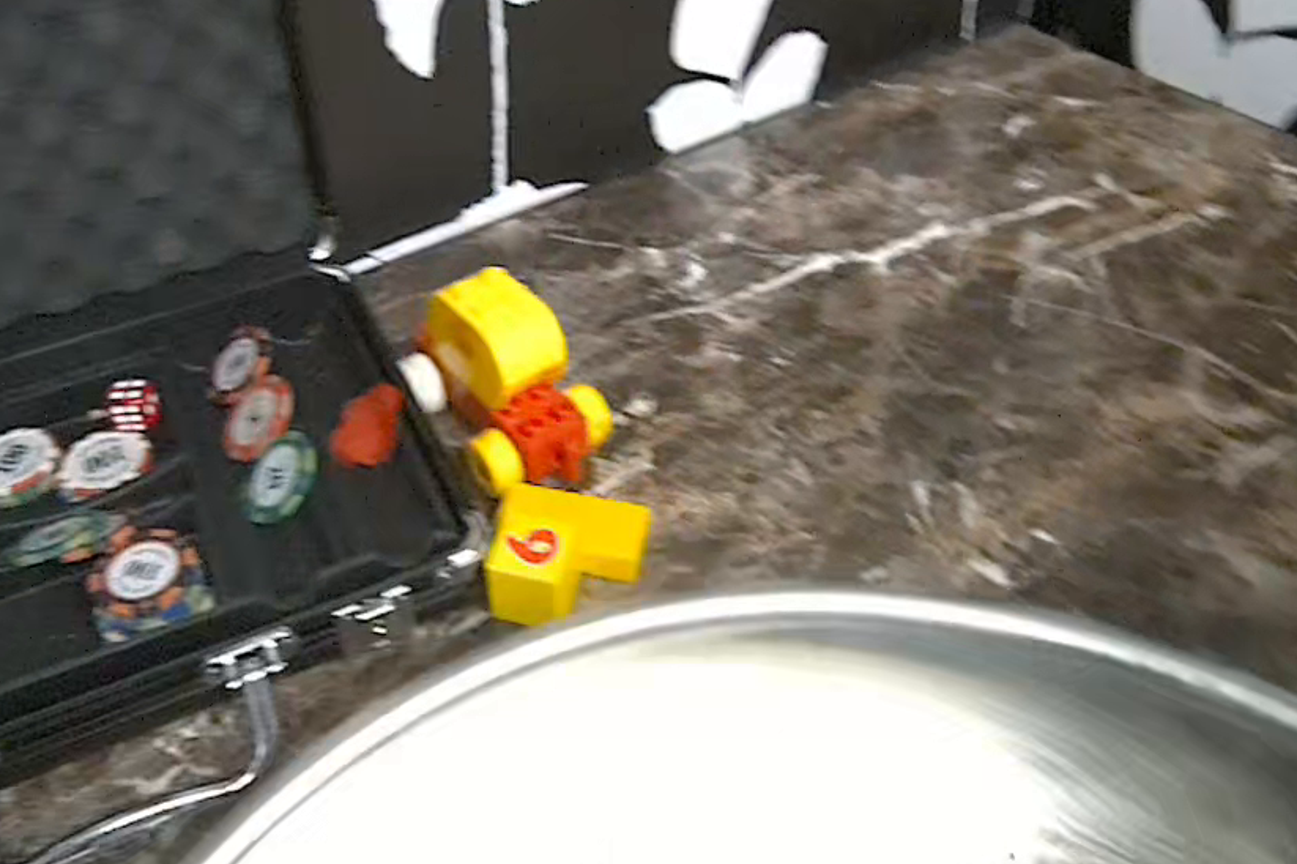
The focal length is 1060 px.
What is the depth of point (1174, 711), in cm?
18.2
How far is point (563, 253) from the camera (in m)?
0.596
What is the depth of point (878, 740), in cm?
20.5
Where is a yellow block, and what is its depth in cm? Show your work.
Position in the image: (564, 536)
Endpoints: (491, 548), (639, 574)
Span in the image = sqrt((639 - 491)^2 + (574 - 548)^2) = 150 px
Actual span ≈ 6.1 cm
Depth = focal length * actual span / span in the image = 1060 * 6.1 / 150 = 43.1 cm
